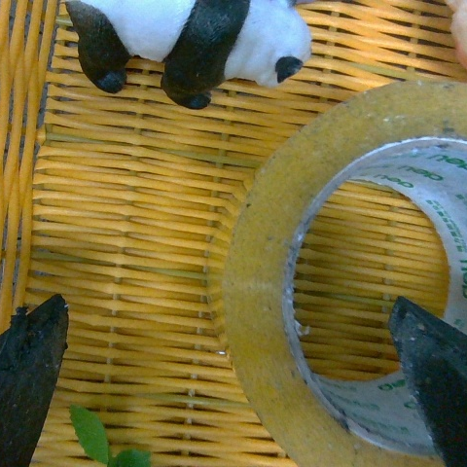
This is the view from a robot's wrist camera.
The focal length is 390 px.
Question: How much lateral travel brings the tool tip in line with the tape @ (264, 293)? [mm] No need to be exact. Just the number. Count right as positive.
Answer: 7

Question: Say whether the panda toy @ (191, 40) is less than 40 mm from the pincer tips. (Y/N)
Answer: N.

Question: How far is the tape @ (264, 293) from where the picture was taken? [mm] No need to be exact. Just the number.
Answer: 92

